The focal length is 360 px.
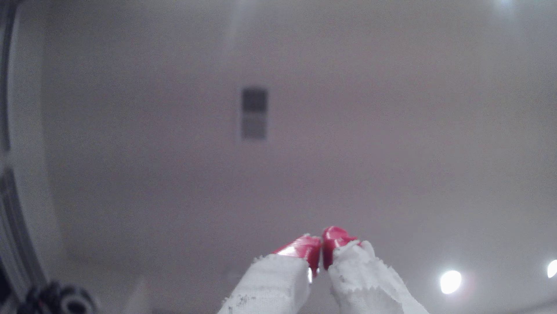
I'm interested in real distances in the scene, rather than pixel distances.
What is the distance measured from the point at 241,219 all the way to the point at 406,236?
1.211 ft

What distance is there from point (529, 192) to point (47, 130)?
126.8 centimetres

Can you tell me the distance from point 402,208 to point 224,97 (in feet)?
1.446

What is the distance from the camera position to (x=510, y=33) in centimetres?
64.1

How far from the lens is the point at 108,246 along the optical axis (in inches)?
30.94

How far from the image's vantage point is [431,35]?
2.149ft

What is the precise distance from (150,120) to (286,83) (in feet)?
0.977

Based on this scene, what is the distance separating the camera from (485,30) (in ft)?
2.114

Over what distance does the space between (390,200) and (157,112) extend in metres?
0.530

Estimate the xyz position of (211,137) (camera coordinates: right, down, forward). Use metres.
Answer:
(-0.165, -0.054, 0.715)

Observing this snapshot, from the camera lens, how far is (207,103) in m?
0.698

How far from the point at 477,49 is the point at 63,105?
3.221 ft

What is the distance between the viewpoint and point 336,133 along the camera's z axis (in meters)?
0.710

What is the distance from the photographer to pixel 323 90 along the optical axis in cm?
69.0

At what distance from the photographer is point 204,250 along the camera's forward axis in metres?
0.779

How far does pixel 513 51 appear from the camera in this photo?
0.652 metres

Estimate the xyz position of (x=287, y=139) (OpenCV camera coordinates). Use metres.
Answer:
(-0.009, -0.049, 0.714)

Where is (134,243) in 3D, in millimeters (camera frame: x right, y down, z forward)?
(-385, 193, 780)
